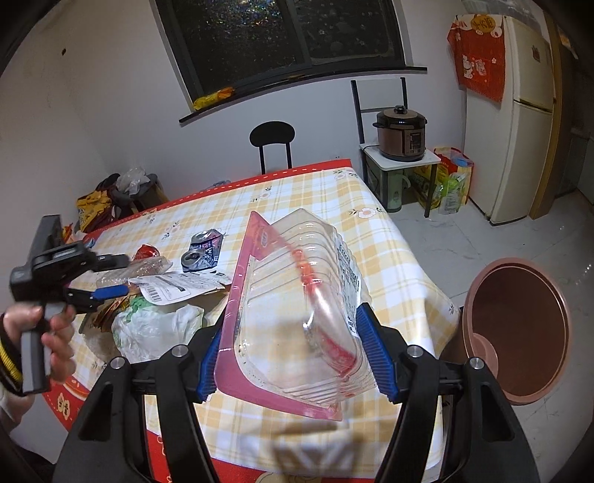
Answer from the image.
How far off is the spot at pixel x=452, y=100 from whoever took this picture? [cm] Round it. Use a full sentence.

The spot at pixel x=452, y=100 has a depth from the camera of 108 centimetres.

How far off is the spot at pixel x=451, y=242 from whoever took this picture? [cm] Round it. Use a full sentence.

The spot at pixel x=451, y=242 has a depth from the camera of 116 centimetres.

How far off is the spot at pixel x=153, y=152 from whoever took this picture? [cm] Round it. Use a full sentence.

The spot at pixel x=153, y=152 has a depth from the camera of 123 centimetres.

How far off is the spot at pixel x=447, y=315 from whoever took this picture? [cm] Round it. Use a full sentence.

The spot at pixel x=447, y=315 has a depth from the camera of 27 centimetres.

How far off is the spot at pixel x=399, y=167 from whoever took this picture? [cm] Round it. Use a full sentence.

The spot at pixel x=399, y=167 has a depth from the camera of 107 centimetres.

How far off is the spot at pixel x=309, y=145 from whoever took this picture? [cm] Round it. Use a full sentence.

The spot at pixel x=309, y=145 has a depth from the camera of 135 centimetres.

